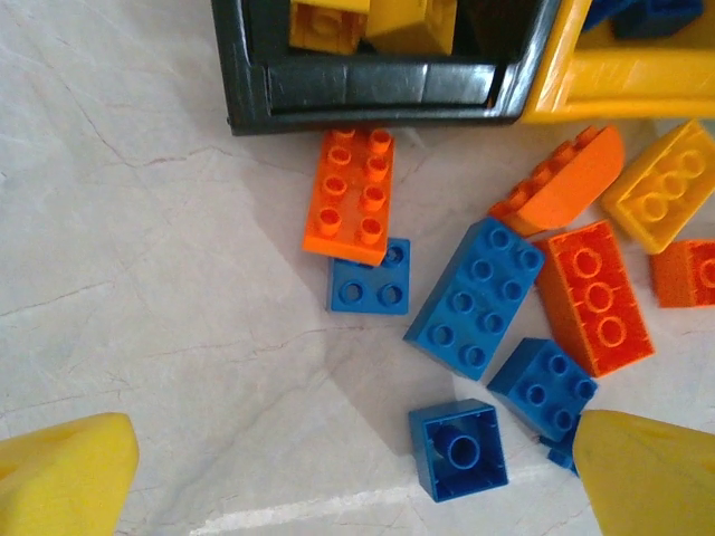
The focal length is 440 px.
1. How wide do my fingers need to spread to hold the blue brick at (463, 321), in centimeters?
3.5 cm.
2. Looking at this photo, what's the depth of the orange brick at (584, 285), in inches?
7.6 in.
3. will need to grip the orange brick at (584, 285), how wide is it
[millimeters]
38 mm.
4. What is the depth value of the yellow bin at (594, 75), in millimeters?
178 mm.
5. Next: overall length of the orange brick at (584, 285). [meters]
0.062 m.
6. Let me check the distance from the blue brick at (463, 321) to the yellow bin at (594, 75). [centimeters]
11.5 cm.
